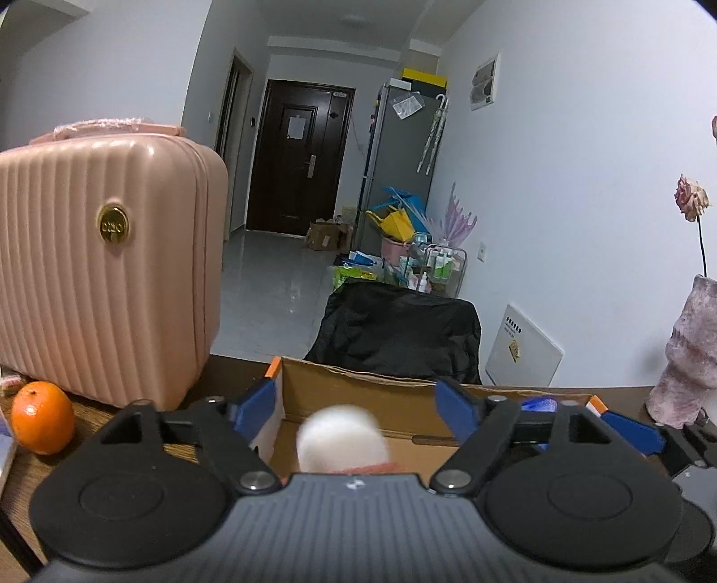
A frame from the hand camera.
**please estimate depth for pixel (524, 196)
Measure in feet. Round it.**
4 feet

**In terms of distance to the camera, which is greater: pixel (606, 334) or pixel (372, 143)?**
pixel (372, 143)

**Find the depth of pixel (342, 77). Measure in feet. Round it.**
12 feet

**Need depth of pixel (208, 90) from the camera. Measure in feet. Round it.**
7 feet

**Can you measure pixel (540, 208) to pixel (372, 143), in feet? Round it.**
6 feet

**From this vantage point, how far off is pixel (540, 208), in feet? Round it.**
4 feet

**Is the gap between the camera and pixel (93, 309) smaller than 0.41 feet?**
no

